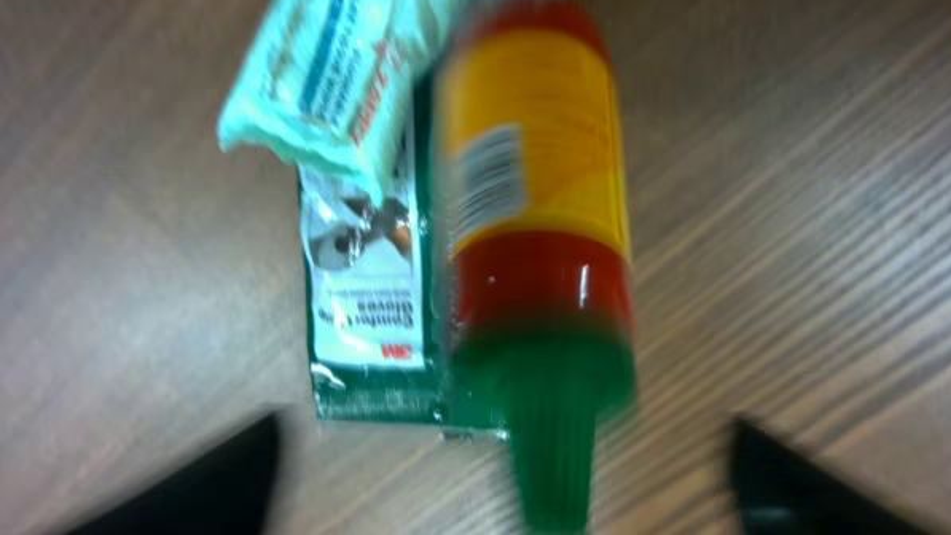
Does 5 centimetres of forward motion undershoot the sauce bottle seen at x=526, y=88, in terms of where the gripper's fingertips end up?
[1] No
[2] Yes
2

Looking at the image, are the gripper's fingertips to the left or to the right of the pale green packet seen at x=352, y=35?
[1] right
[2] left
1

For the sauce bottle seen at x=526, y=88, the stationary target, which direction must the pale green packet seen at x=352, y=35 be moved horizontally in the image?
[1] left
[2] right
2

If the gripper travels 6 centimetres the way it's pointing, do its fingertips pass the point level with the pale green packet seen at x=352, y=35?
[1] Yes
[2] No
2

